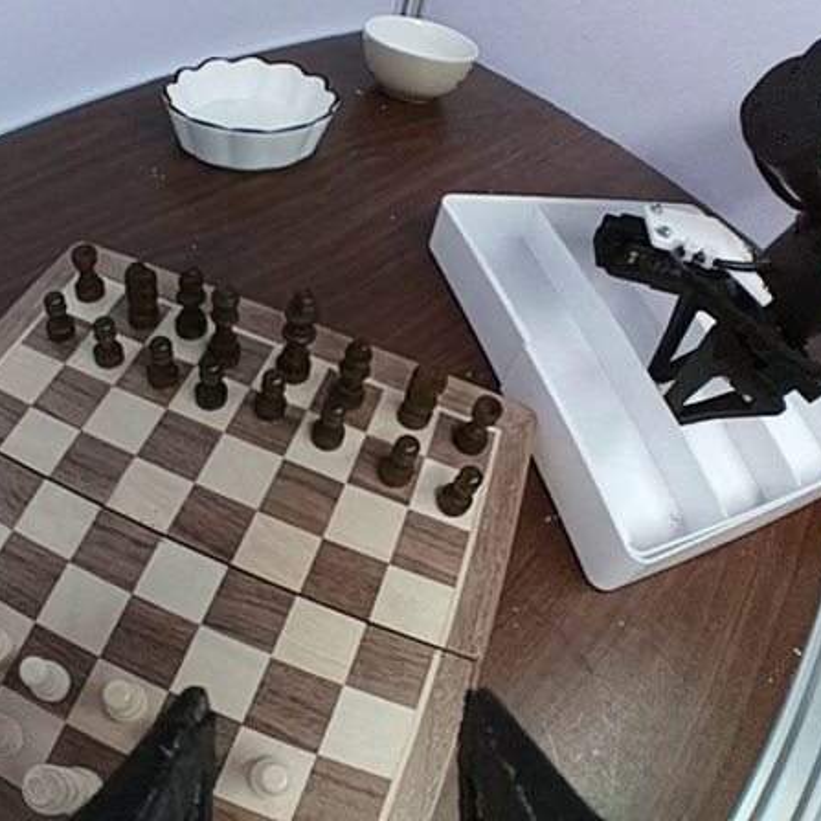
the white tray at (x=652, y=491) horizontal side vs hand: Right.
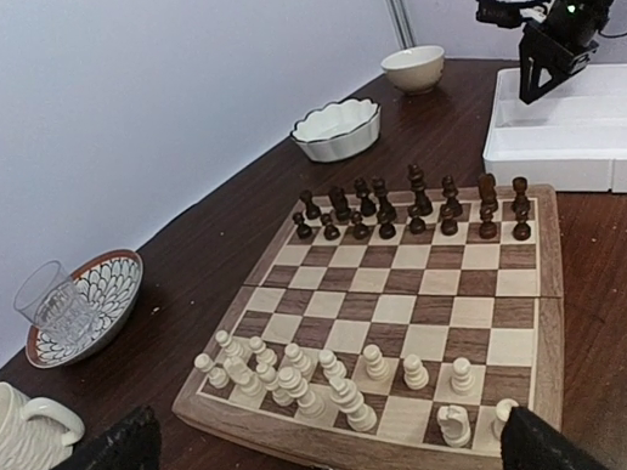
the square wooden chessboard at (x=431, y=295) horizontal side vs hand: Right.
